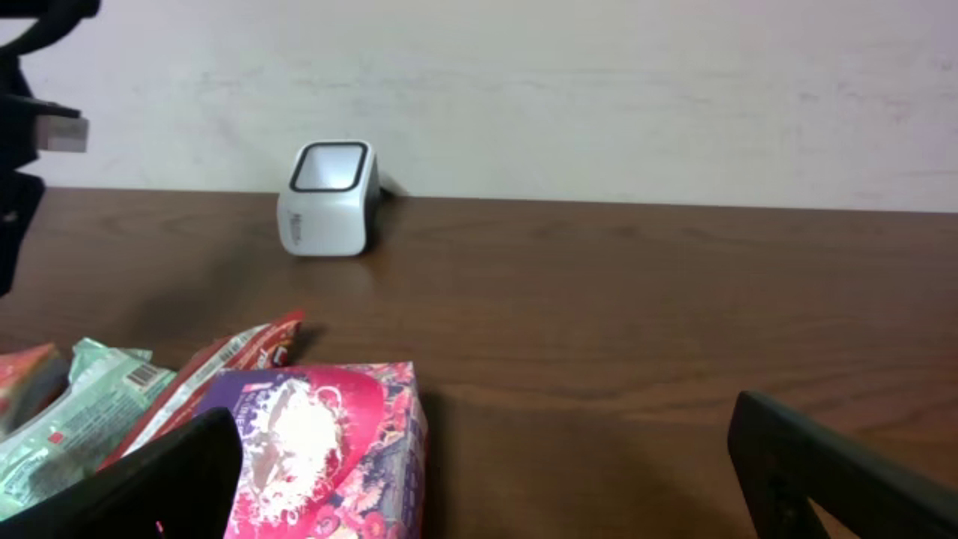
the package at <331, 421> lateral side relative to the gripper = left
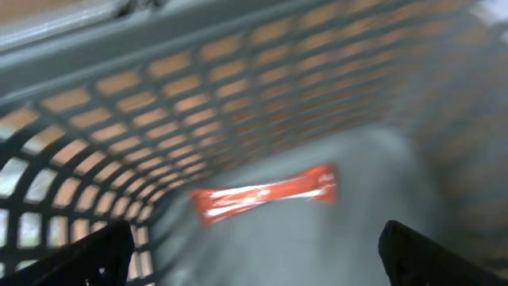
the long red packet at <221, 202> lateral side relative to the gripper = left
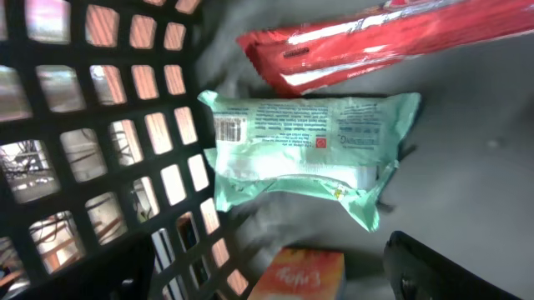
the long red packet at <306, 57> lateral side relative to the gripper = right
